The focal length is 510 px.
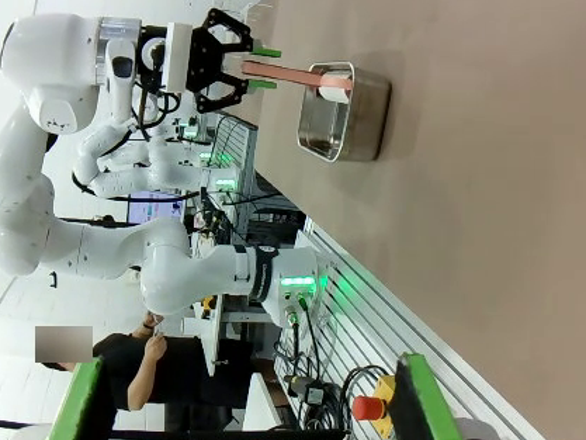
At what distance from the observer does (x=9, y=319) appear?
4093 millimetres

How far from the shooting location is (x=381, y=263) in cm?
60.1

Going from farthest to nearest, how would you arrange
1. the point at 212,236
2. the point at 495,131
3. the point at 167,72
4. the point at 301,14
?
the point at 212,236 > the point at 301,14 > the point at 167,72 > the point at 495,131

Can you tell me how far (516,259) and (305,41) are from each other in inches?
27.74

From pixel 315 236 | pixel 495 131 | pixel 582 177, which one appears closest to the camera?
pixel 582 177

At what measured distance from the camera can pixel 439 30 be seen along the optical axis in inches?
20.41

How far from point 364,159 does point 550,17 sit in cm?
31.9

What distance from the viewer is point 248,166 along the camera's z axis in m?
2.171

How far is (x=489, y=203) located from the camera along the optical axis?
0.426 meters

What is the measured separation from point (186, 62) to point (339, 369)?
2.319 ft

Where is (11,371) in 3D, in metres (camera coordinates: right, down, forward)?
(-2.259, 1.223, 3.546)

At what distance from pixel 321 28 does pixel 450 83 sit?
1.471 feet

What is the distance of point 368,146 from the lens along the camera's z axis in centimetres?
62.6

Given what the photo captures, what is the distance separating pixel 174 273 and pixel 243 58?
0.483 meters

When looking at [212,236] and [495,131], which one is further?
[212,236]

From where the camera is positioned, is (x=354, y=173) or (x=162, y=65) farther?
(x=354, y=173)

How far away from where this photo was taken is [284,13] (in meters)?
1.125

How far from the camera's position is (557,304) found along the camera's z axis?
1.103ft

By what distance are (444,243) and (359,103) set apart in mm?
212

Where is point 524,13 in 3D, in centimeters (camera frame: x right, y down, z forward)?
(20.3, -17.9, 38.7)

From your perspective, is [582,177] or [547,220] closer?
[582,177]

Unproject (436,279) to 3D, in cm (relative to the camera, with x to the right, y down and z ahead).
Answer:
(14.2, 5.8, 48.9)

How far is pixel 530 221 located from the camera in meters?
0.373
